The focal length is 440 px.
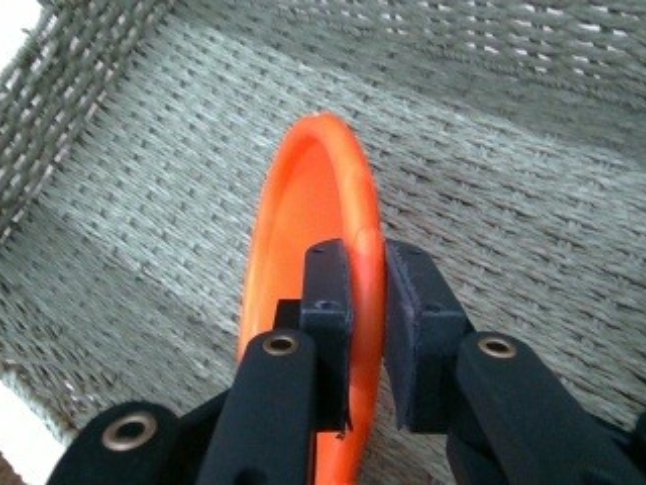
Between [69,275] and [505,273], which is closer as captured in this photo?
[505,273]

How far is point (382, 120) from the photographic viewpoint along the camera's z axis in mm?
246

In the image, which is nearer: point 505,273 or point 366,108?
point 505,273

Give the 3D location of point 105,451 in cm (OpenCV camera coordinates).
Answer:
(-2.6, 2.5, 5.2)

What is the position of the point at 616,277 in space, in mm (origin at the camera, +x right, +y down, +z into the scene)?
(127, 15, 189)

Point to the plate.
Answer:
(315,190)

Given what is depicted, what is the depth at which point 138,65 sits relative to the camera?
0.319 m

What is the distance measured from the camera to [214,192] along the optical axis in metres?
0.266

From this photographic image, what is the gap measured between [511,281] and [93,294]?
0.787ft

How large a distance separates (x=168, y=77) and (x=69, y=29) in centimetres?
6.4

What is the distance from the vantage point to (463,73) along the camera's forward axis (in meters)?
0.239

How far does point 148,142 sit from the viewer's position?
29.4cm

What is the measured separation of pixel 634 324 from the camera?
0.598 feet

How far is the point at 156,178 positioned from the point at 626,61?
260mm

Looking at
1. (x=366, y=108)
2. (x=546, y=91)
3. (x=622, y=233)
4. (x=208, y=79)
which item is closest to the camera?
(x=622, y=233)

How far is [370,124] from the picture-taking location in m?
0.247

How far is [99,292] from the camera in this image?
0.270 metres

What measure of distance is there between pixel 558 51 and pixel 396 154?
3.44 inches
